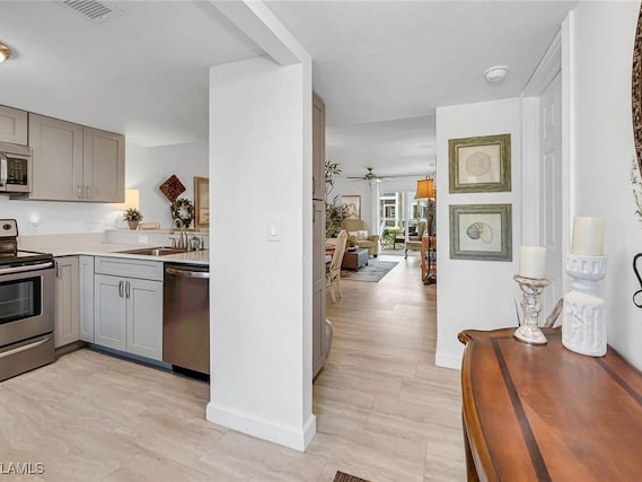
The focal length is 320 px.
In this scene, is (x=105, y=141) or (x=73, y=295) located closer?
(x=73, y=295)

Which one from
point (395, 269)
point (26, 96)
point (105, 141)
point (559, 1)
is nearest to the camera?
point (559, 1)

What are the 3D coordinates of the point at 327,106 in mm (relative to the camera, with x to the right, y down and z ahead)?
(58, -1083, 2574)

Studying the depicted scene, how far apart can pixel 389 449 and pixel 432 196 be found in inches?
163

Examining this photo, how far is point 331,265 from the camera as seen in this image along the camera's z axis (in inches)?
182

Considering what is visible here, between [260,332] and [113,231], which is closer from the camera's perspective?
[260,332]

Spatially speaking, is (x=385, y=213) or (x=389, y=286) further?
(x=385, y=213)

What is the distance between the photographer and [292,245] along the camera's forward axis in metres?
1.71

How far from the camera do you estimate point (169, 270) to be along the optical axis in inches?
95.5

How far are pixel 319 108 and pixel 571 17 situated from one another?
56.2 inches

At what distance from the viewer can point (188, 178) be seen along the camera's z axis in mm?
4327

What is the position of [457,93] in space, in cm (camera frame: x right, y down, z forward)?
(97, -105, 225)

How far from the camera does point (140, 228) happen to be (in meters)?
4.03

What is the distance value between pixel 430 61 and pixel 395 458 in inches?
85.2

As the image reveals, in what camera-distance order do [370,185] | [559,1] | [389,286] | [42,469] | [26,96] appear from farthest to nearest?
[370,185], [389,286], [26,96], [42,469], [559,1]

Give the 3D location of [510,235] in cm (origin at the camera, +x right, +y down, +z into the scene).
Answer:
(145, -4, 240)

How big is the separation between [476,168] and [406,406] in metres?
1.82

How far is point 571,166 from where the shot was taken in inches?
53.3

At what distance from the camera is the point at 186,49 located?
1.72 metres

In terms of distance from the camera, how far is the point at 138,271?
2615 mm

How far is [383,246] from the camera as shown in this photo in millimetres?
10335

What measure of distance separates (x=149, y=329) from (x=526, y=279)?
103 inches

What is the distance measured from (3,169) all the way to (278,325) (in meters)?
2.79
